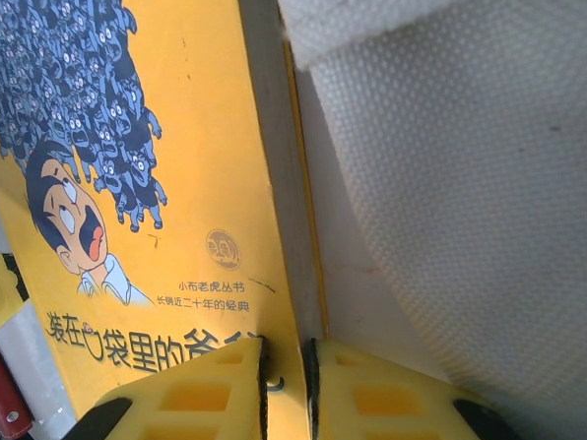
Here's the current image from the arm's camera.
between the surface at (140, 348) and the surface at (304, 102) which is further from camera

the surface at (140, 348)

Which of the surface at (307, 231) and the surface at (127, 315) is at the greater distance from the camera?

the surface at (127, 315)

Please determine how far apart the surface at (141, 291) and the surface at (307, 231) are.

5.3 centimeters

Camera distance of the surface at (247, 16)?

6.7 centimeters

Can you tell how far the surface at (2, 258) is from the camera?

17.4 centimeters

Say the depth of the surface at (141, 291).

10.7 centimeters

